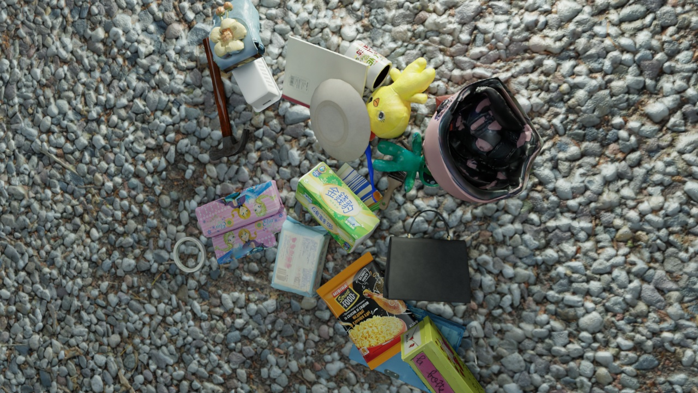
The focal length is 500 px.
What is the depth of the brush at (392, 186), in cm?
111.9
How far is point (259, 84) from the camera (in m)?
1.185
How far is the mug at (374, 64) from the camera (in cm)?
112.7
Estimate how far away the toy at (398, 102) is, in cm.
108.3
